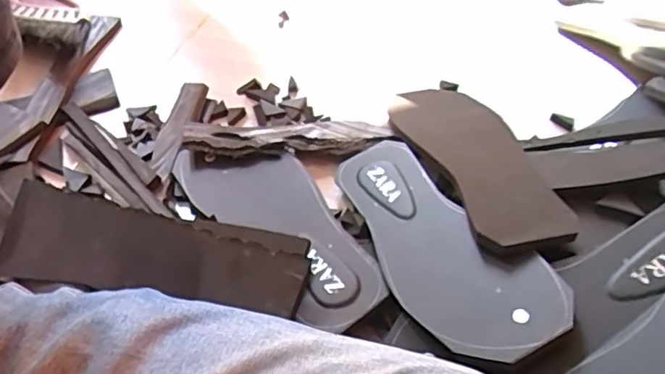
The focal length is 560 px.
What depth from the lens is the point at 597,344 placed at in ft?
1.206

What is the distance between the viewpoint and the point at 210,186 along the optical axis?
1.758 feet

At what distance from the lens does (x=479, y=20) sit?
107.1cm

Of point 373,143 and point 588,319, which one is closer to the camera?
point 588,319

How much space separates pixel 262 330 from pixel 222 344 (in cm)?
2.6

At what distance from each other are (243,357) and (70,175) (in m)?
0.352

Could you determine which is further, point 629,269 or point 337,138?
point 337,138

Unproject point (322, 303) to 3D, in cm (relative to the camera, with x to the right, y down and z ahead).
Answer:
(-0.8, 9.0, 43.5)

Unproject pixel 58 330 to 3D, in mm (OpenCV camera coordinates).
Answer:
(-159, 83, 328)

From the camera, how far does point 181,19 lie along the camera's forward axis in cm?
75.6

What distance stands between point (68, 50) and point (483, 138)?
478 millimetres

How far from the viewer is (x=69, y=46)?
0.653m

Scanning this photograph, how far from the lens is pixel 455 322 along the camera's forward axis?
396 mm

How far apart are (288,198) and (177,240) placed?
0.364 feet

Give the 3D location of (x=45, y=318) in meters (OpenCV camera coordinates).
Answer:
(-0.169, 0.077, 0.331)

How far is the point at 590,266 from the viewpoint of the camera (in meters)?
0.407

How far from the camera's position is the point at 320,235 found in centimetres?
48.6

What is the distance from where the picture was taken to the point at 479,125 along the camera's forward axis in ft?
1.800

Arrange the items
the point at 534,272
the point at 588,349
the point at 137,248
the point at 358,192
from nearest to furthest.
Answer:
the point at 588,349
the point at 534,272
the point at 137,248
the point at 358,192

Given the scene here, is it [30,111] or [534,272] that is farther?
[30,111]

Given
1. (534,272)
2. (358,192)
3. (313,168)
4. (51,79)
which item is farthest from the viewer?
(51,79)

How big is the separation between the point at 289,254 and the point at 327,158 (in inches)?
6.12

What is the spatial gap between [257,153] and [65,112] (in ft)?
0.746
